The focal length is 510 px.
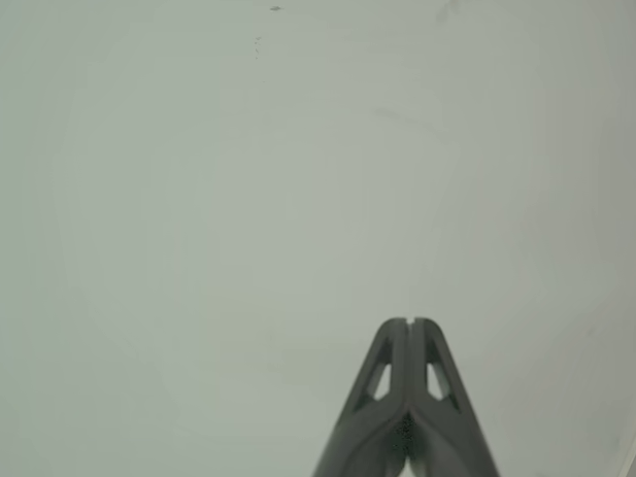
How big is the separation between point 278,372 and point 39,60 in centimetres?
42.3

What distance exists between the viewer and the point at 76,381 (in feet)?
2.31

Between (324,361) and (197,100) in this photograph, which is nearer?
(197,100)

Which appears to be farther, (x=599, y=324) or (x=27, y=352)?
(x=27, y=352)

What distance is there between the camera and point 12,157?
1.939 feet

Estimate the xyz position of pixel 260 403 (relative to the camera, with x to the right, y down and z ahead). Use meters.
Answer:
(-0.083, 0.228, 0.696)

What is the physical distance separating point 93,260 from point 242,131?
0.24 metres

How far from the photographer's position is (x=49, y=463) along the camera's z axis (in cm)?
76.5

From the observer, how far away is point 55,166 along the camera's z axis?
0.59m

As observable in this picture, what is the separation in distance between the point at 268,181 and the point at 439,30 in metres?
0.23

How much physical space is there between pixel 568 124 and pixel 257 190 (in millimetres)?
344

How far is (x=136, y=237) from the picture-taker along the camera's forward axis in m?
0.62

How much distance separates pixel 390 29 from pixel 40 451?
28.99 inches

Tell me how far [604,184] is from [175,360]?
572 millimetres

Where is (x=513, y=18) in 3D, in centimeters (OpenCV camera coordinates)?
(18.8, -21.5, 48.5)

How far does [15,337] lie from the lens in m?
0.68

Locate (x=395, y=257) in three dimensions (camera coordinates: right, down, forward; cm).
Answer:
(8.9, 2.2, 59.3)

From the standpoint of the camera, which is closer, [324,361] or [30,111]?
[30,111]

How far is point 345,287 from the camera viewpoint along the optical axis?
616mm

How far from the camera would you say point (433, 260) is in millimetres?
589

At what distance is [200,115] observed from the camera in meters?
0.56
